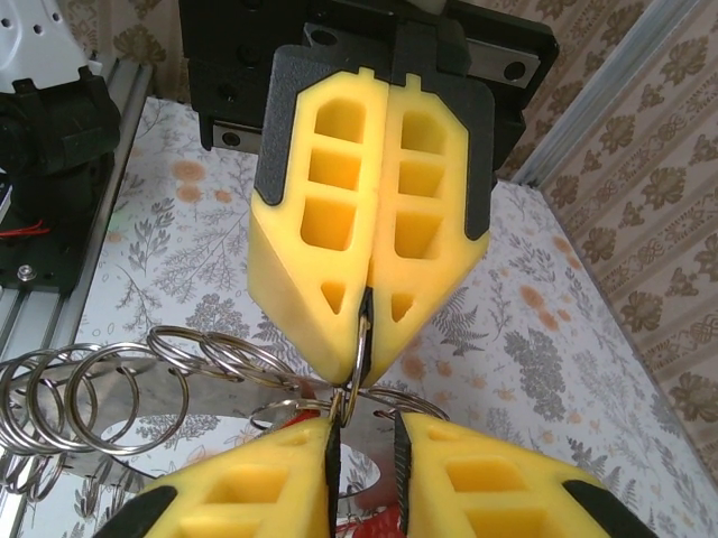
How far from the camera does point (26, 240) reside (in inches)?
15.41

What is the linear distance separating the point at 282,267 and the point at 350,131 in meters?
0.036

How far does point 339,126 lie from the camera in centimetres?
9.9

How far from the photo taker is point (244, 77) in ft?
0.402

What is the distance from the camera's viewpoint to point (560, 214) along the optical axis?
862 millimetres

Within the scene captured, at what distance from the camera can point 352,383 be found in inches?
3.42

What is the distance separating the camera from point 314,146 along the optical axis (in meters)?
0.091

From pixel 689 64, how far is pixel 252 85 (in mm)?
802

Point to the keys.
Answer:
(307,411)

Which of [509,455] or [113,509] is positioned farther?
[113,509]

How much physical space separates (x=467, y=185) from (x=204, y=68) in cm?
8.0

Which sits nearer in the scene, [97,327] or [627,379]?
[97,327]

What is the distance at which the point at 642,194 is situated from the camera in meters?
0.708

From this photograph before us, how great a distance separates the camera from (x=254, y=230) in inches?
3.52

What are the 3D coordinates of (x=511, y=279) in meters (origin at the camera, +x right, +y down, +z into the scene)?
(0.218, 0.016, 0.643)

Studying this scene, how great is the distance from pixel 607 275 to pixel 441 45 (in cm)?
76.2

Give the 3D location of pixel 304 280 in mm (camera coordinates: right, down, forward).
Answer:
(-11, 2, 85)

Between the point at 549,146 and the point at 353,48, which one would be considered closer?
the point at 353,48
